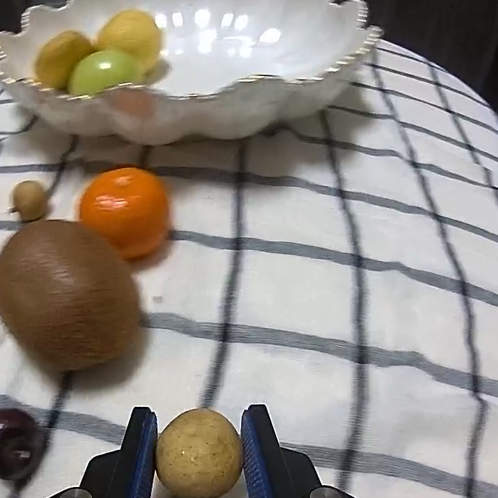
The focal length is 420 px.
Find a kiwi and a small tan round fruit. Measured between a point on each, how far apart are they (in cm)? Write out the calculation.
Kiwi: pixel (63, 289), depth ≈ 14.2 cm
Small tan round fruit: pixel (200, 443), depth ≈ 10.8 cm
Offset across the image ≈ 6.3 cm
Depth offset = 14.2 − 10.8 = 3.4 cm
Straight-line distance = √(offset across the image² + depth offset²) = √(6.3² + 3.4²) = 7.2 cm
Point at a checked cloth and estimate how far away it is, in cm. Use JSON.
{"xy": [356, 270], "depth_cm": 19.9}
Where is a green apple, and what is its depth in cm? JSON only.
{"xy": [101, 69], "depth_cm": 23.5}
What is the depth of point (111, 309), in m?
0.149
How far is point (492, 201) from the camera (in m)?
0.227
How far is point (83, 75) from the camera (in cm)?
23.8
